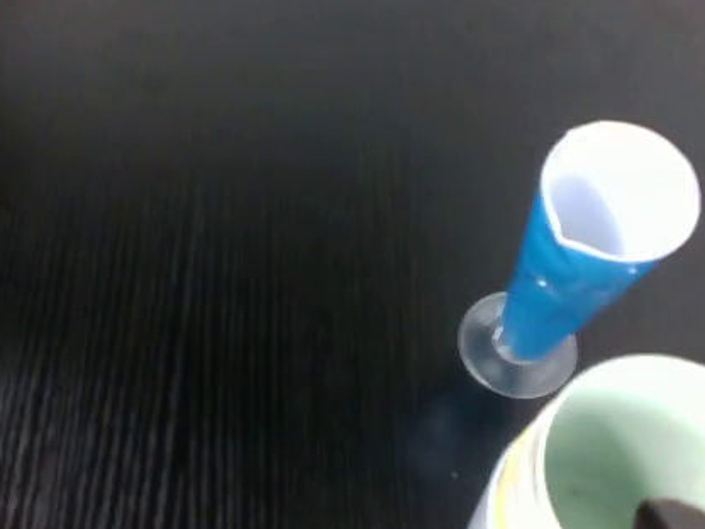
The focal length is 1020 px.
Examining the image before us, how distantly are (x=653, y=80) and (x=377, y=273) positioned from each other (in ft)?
0.627

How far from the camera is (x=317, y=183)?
47.9 cm

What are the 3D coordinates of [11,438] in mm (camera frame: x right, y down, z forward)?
(-135, 69, 398)

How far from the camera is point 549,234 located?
336 millimetres

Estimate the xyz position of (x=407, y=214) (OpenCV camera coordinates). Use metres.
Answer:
(0.025, -0.023, 0.478)

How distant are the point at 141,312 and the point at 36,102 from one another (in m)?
0.123

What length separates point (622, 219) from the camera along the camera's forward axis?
37.0cm

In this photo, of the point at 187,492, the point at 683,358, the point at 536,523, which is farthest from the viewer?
the point at 683,358

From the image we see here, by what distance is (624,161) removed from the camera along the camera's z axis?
357 mm

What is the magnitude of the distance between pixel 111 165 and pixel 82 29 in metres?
0.083

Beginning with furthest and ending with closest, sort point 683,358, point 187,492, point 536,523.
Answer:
point 683,358 → point 187,492 → point 536,523

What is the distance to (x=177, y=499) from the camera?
1.301 ft

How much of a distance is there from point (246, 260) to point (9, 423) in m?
0.123

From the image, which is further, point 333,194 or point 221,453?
point 333,194

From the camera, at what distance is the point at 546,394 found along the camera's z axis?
0.440 metres

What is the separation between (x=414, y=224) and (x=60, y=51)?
0.632 ft

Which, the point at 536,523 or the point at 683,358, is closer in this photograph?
the point at 536,523

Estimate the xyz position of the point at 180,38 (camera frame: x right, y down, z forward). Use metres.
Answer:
(-0.086, -0.113, 0.512)

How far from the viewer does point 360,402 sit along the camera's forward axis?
0.428 meters

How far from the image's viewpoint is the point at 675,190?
1.140ft

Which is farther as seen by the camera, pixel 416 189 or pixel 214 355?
pixel 416 189

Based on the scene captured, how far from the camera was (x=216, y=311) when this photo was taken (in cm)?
43.8

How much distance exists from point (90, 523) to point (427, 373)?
0.500ft
